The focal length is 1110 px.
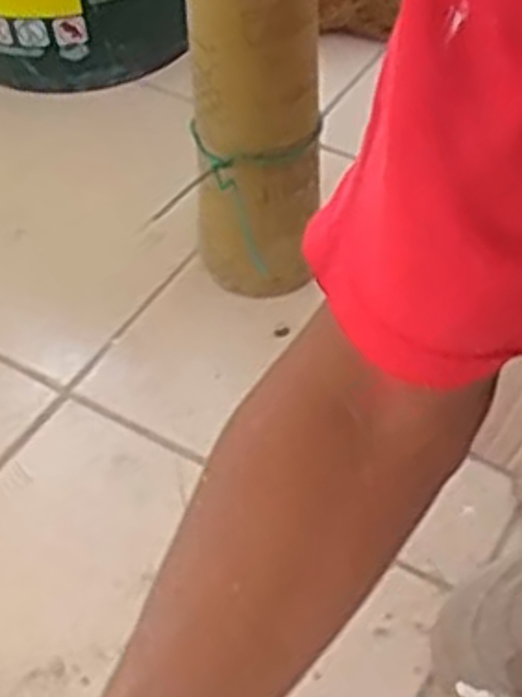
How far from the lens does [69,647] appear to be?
2.152 feet

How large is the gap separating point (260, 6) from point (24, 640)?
0.381 meters

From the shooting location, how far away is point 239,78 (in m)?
0.652

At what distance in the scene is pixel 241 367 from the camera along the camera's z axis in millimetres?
771

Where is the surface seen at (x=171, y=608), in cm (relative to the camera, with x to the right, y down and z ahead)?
(-3.4, 9.9, 44.6)

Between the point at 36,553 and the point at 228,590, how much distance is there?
0.293 metres

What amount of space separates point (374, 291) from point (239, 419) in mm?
95

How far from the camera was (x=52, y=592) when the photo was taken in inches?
26.71

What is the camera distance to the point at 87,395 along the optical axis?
773 mm

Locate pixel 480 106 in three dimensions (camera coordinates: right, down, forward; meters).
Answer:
(0.064, -0.071, 0.316)

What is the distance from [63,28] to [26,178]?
13.4cm

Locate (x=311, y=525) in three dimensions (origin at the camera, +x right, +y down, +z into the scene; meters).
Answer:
(0.020, 0.066, 0.430)

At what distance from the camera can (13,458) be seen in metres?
0.745

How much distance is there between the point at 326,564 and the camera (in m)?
0.435

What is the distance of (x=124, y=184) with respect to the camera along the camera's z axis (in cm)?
90.2

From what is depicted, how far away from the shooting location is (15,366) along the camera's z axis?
0.796 metres

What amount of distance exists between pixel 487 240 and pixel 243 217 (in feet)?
1.368
